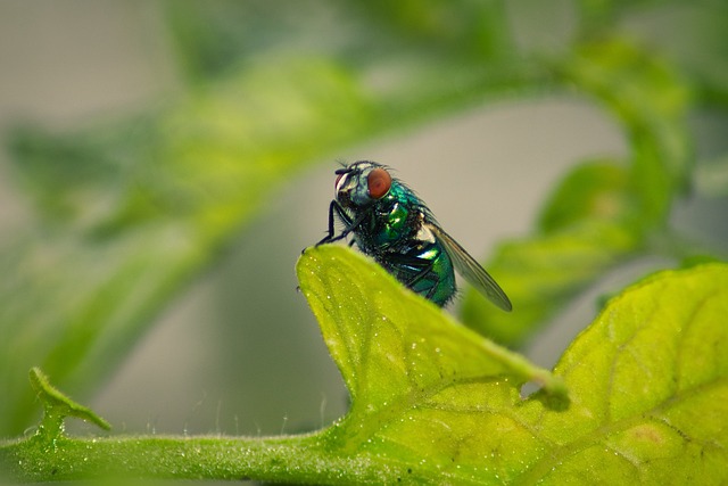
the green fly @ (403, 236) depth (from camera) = 6.6 centimeters
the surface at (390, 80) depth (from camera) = 8.8 centimeters
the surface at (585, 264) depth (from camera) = 6.8 centimeters
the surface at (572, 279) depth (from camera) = 6.9 centimeters
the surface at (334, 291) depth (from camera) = 5.0 centimeters
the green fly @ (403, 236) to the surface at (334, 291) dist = 1.7 centimeters
